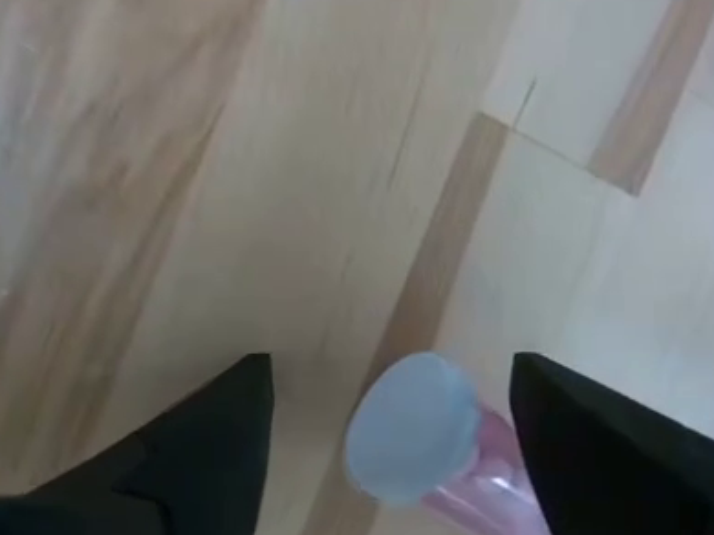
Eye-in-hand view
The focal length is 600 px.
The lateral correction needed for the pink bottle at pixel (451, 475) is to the right.
